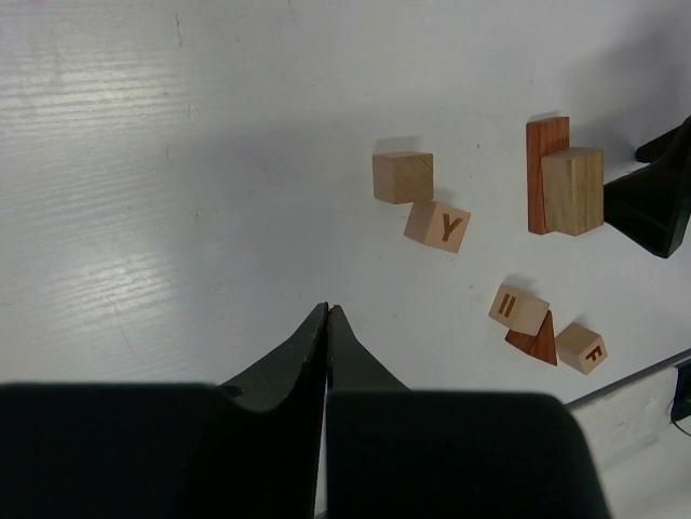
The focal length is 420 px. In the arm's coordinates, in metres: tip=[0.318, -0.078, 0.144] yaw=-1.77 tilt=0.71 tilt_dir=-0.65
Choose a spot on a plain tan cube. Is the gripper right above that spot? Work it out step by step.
Plain tan cube: at (404, 175)
Spot straight below the gripper: (262, 237)
Offset right in the picture ≈ 0.087 m
Offset up in the picture ≈ 0.041 m
Picture right, in the arm's axes = (cos(yaw), sin(yaw)) = (cos(-1.77), sin(-1.77)) = (-0.198, -0.980)
Picture up, in the arm's axes = (-sin(yaw), cos(yaw)) = (0.980, -0.198)
Move = offset right × picture right + offset up × picture up = 0.087 × (-0.198, -0.980) + 0.041 × (0.980, -0.198) = (0.023, -0.093) m
Goal = tip + move = (0.318, -0.078) + (0.023, -0.093) = (0.341, -0.171) m
Length of the move = √(0.023² + (-0.093)²) = 0.096 m
Lined up (within 0.02 m)? 0.096 ≥ 0.02, so no
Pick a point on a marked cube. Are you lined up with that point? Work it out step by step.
Marked cube: at (519, 310)
Spot straight below the gripper: (262, 237)
Offset right in the picture ≈ 0.201 m
Offset up in the picture ≈ -0.067 m
Picture right, in the arm's axes = (cos(yaw), sin(yaw)) = (cos(-1.77), sin(-1.77)) = (-0.198, -0.980)
Picture up, in the arm's axes = (-sin(yaw), cos(yaw)) = (0.980, -0.198)
Move = offset right × picture right + offset up × picture up = 0.201 × (-0.198, -0.980) + (-0.067) × (0.980, -0.198) = (-0.105, -0.184) m
Goal = tip + move = (0.318, -0.078) + (-0.105, -0.184) = (0.213, -0.262) m
Length of the move = √((-0.105)² + (-0.184)²) = 0.212 m
Lined up (within 0.02 m)? 0.212 ≥ 0.02, so no
